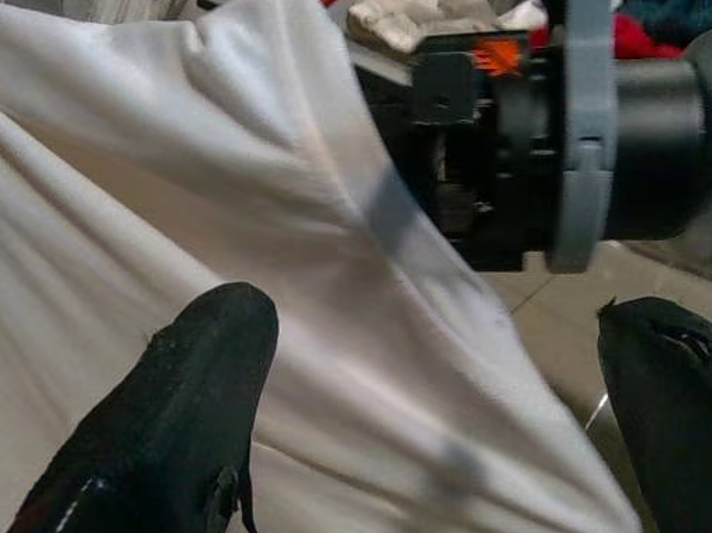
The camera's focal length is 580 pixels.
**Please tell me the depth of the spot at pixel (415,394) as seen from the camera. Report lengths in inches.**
Roughly 6.5 inches.

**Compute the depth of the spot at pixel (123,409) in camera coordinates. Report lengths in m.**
Roughly 0.067 metres.

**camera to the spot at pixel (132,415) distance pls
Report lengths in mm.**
Roughly 66 millimetres.

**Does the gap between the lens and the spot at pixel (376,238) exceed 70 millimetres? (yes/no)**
Yes.

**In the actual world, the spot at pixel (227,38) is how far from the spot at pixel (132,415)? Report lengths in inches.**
Roughly 4.6 inches.

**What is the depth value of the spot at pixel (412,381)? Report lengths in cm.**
Roughly 16.3 centimetres.

